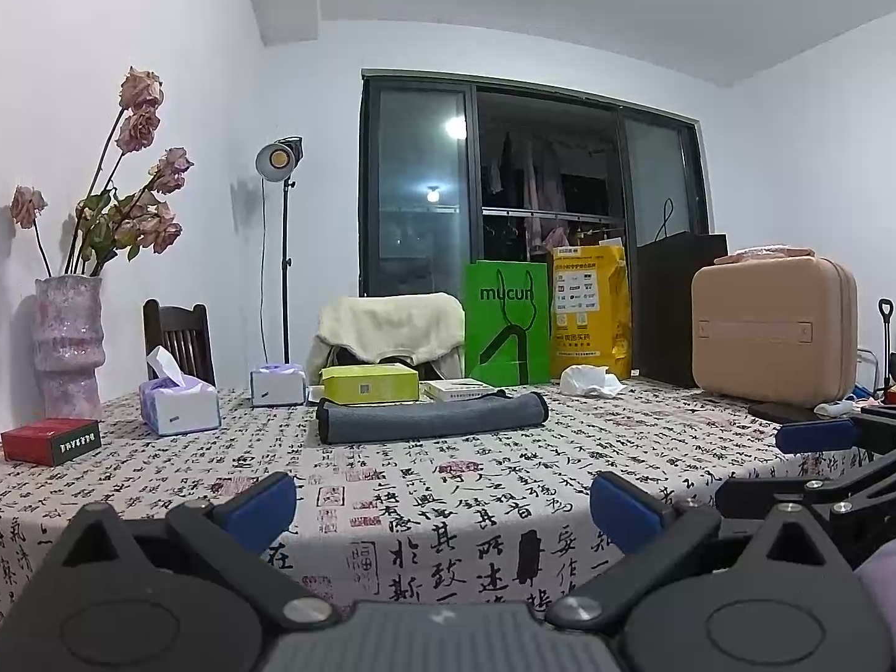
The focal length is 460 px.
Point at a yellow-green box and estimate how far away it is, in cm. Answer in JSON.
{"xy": [370, 383], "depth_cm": 80.3}
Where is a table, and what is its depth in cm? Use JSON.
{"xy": [447, 507], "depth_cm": 34.1}
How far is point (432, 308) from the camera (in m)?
1.824
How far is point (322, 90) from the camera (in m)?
2.194
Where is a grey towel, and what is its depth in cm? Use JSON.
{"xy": [432, 421], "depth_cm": 55.2}
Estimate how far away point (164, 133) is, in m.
1.052
